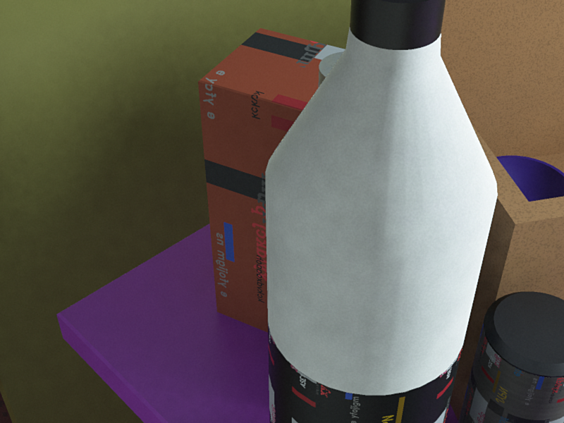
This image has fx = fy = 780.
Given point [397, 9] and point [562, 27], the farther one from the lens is point [562, 27].
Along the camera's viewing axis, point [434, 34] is 248 mm out.
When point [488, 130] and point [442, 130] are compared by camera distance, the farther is point [488, 130].
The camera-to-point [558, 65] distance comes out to 632 mm.
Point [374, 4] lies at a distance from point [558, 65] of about 442 mm.
